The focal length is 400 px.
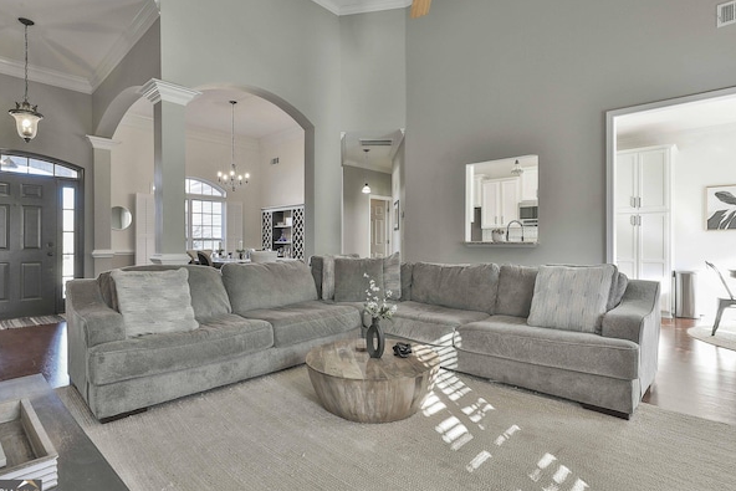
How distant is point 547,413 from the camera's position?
2.51 m

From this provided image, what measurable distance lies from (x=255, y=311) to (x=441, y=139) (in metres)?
3.32

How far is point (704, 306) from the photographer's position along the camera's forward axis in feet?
18.7

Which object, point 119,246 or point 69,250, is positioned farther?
point 119,246

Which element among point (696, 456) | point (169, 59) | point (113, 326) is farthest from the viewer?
point (169, 59)

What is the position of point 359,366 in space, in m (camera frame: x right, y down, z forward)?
(-0.05, 0.73, 2.40)

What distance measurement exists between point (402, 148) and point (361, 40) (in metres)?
1.64

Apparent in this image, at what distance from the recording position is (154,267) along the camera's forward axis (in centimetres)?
326

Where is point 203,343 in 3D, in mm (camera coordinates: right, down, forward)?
(-1139, 678, 2723)

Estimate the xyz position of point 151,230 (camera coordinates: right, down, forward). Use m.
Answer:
(-4.19, -0.29, 7.57)

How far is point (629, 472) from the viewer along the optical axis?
6.17 feet

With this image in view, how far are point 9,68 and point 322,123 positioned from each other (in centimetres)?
427

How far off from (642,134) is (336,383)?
6428 millimetres

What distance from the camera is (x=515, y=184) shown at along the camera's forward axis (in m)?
4.80

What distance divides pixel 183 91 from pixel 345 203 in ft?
16.9

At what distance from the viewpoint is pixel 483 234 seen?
516 cm

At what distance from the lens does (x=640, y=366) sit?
252 cm

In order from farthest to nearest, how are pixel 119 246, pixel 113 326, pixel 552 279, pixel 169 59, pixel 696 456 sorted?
pixel 119 246 → pixel 169 59 → pixel 552 279 → pixel 113 326 → pixel 696 456

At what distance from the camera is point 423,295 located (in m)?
4.05

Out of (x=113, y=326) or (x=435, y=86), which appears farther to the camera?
(x=435, y=86)

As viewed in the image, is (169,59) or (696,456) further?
(169,59)

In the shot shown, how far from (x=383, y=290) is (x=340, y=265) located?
1.82 ft

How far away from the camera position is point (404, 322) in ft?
11.5
